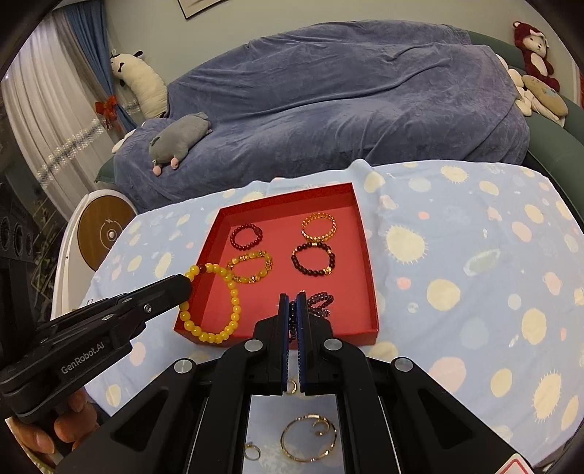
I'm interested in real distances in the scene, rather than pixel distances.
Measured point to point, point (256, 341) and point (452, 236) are 32 cm apart.
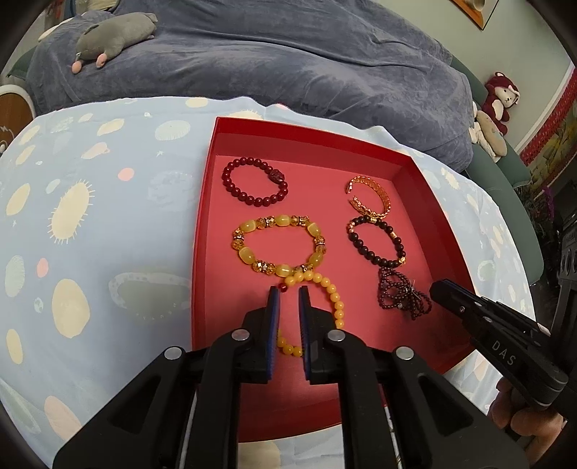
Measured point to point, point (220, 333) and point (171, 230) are 9 cm apart.
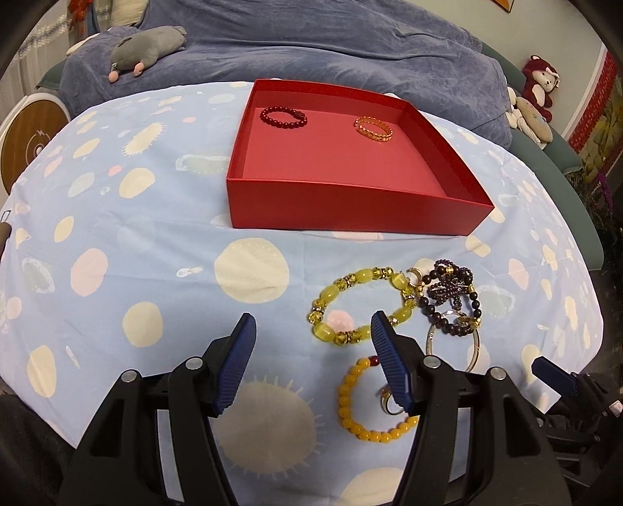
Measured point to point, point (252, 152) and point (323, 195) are 13 cm apart.
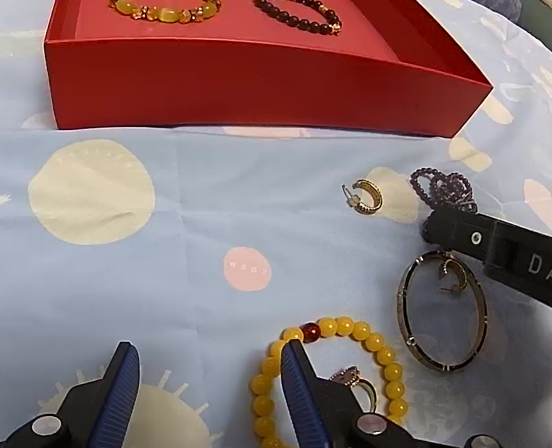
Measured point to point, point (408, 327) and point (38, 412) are 15 cm apart.
